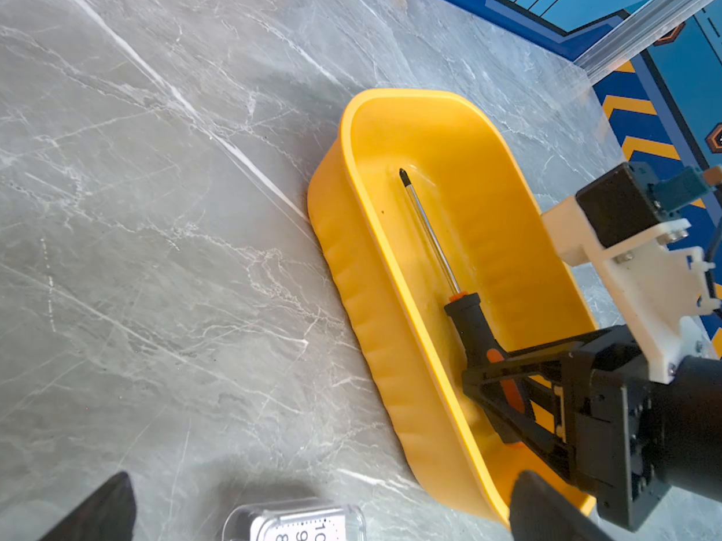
Q1. Is the grey desk at [25, 234] or the surface at [259, 175] the nearer one?
A1. The grey desk at [25, 234]

Q2. How far is the surface at [336, 51] from me, looking through this camera?
A2. Approximately 33.0 cm

Q3. please estimate depth for the surface at [656, 346]
A3. Approximately 18.6 cm

Q4. Please report the distance between the lens and the surface at [434, 390].
A4. Approximately 18.9 cm

Q5. Check whether the surface at [297, 529] lies at a greater depth than the surface at [405, 24]. Return a boolean.
A5. False

Q6. Could you estimate how far the surface at [383, 282] is from the camera?
A6. Approximately 19.8 cm

Q7. Kindly provide the distance between the surface at [656, 346] and the grey desk at [25, 234].
A7. Approximately 28.4 cm

Q8. how far is it the surface at [405, 24] to the surface at [336, 51]
A8. Approximately 12.7 cm

